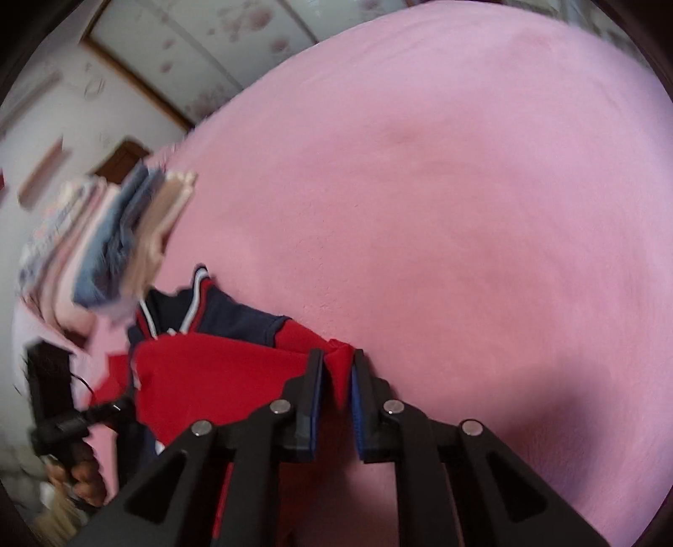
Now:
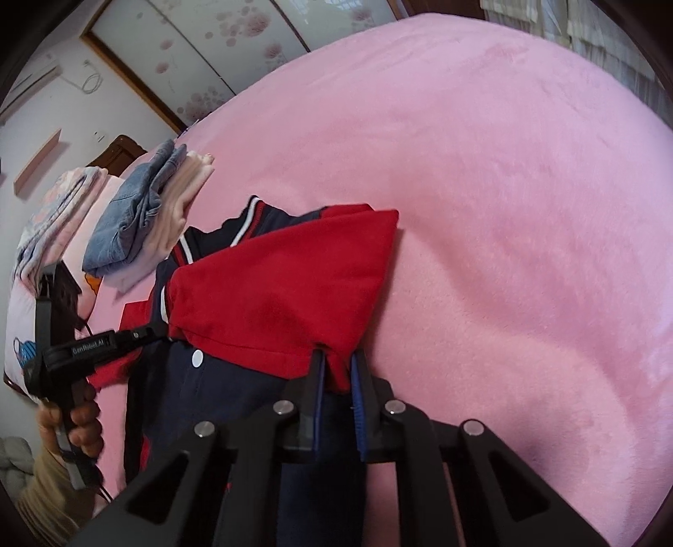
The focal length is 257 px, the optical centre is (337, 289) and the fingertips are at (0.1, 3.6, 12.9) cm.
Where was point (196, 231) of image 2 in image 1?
[158, 294]
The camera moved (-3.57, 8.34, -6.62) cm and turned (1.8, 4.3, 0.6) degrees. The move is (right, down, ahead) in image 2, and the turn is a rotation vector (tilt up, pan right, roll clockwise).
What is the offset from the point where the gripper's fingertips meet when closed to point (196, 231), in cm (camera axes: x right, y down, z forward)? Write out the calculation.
Same point in image 1: (158, 294)
Lens distortion: too large to triangulate
Estimated depth ≈ 27.5 cm
Right of the camera ≈ -17.2 cm
Down from the camera ≈ -7.1 cm
Offset = (right, down, depth) - fingertips = (-17.2, -7.1, 27.5) - (0.1, 3.6, 12.9) = (-17.3, -10.7, 14.6) cm
Is that point where the fingertips would close? no
